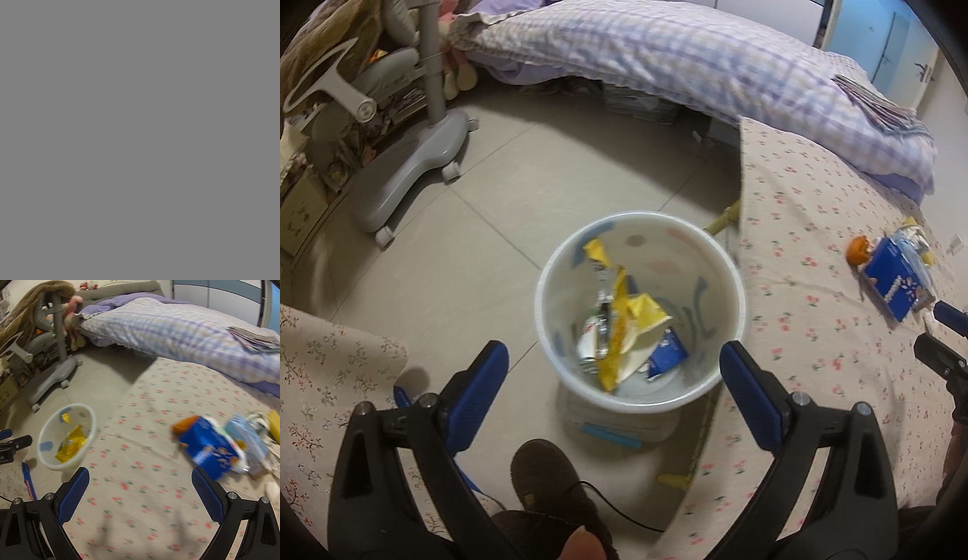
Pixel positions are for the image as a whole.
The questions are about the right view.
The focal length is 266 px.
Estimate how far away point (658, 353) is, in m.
0.348
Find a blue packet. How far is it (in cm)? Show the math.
Pixel: (667, 353)
Edges: (647, 373), (679, 341)
Apparent size = sqrt((679 - 647)^2 + (373 - 341)^2) = 45 px
Actual size: about 6.3 cm
Depth = focal length * actual size / apparent size = 266 * 6.3 / 45 = 37.2 cm
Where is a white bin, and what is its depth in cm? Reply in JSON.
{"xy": [732, 276], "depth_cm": 22.3}
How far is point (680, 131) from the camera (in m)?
0.824
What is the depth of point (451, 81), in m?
0.861
